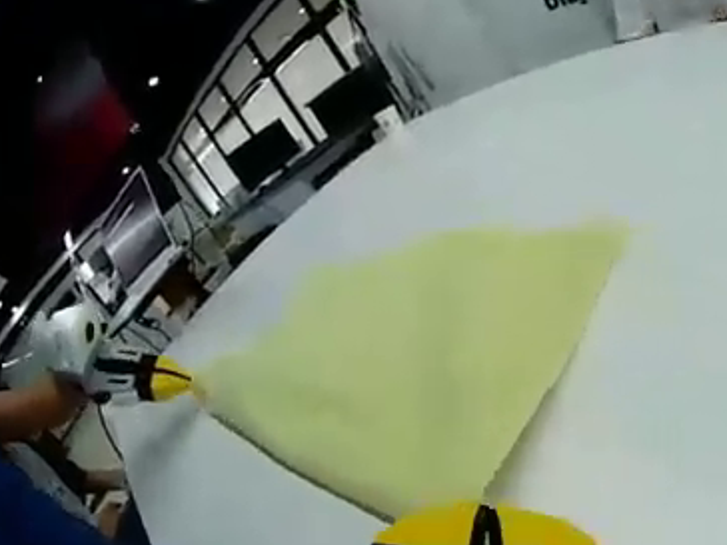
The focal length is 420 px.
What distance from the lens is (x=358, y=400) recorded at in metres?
0.26

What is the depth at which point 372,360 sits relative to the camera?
286mm

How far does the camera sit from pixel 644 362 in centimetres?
14.9

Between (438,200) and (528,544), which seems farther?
(438,200)

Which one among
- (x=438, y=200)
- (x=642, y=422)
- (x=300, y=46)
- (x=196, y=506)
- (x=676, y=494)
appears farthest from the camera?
(x=300, y=46)

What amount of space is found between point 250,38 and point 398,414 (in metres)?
4.87

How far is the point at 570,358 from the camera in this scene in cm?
17.8

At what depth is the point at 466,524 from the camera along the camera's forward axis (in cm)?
8.8

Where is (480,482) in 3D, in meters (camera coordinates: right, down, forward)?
(0.045, 0.087, 0.154)

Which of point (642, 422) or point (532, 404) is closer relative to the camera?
point (642, 422)

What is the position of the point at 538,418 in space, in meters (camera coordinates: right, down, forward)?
(0.074, 0.064, 0.164)

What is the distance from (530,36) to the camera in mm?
2305

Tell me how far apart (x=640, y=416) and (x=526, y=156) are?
36.6 cm

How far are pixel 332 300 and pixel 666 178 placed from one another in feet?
1.06

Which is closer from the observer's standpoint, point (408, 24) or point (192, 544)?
point (192, 544)

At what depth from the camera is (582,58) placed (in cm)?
80.6

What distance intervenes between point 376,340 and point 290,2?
436.4cm

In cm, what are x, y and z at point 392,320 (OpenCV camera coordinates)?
(2.2, 3.6, 31.5)

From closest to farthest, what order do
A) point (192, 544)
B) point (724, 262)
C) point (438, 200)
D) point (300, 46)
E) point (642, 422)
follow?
1. point (642, 422)
2. point (724, 262)
3. point (192, 544)
4. point (438, 200)
5. point (300, 46)

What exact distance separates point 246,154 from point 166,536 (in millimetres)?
3122

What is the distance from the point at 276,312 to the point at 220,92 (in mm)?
5134

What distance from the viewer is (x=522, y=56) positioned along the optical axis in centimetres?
240.6

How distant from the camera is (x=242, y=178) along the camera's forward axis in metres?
3.10
